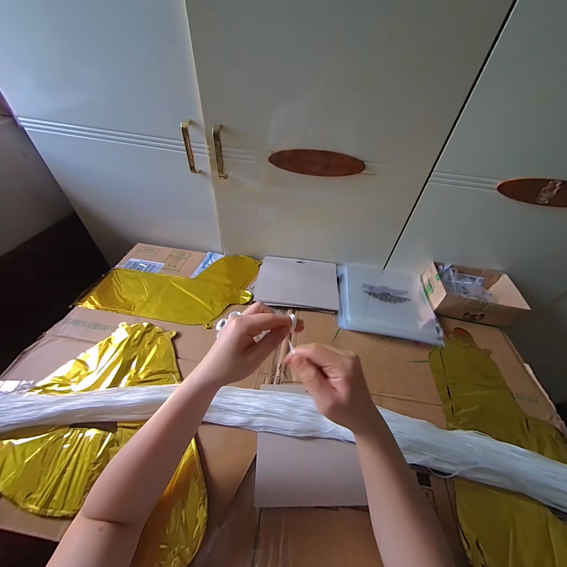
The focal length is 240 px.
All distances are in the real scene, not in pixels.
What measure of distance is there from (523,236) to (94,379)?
99.6cm

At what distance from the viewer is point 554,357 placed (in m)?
0.969

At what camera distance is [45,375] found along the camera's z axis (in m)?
0.428

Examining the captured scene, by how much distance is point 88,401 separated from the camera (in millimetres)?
377

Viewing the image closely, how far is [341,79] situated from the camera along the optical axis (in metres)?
0.592

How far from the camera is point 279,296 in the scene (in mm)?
595

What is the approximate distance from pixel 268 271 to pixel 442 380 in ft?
1.499

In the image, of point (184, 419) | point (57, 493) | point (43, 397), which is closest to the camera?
point (184, 419)

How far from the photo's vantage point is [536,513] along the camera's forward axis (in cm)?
34.8

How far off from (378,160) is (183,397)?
690 mm

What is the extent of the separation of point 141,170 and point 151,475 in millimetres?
836

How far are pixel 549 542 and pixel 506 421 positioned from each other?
0.155m

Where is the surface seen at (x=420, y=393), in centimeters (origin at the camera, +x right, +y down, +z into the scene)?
(25.8, 20.7, 45.1)

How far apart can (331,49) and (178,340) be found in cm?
74.6

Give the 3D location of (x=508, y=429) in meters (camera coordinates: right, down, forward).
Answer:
(0.405, 0.263, 0.432)

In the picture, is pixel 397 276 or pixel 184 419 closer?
pixel 184 419

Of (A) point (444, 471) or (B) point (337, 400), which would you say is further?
(A) point (444, 471)

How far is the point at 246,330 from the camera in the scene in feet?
0.833

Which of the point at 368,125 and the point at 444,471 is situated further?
the point at 368,125

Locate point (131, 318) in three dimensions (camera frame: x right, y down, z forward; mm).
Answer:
(-330, 76, 521)

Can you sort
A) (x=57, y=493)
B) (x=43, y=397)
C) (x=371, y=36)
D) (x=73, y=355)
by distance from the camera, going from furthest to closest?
(x=371, y=36), (x=73, y=355), (x=43, y=397), (x=57, y=493)

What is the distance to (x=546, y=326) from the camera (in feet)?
3.045

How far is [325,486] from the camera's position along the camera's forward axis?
358mm
